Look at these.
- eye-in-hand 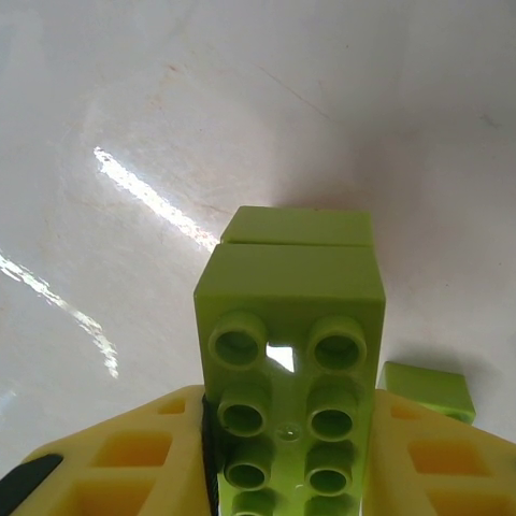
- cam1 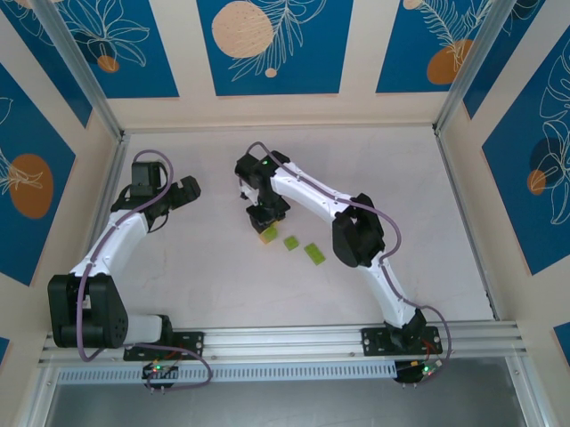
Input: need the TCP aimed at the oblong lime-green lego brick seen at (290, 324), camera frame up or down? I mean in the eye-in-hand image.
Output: Up
